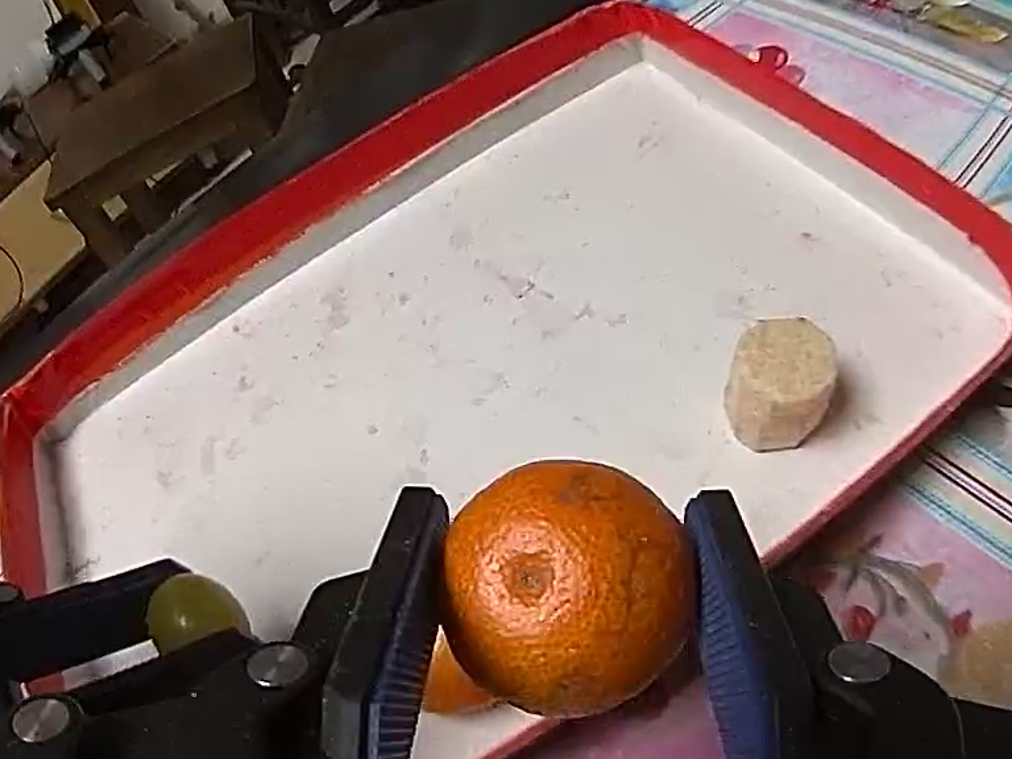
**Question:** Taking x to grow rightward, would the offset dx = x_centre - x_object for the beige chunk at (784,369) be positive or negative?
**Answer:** Negative

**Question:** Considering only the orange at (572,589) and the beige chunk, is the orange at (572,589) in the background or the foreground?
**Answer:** The foreground

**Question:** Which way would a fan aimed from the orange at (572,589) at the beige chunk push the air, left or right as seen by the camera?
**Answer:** Right

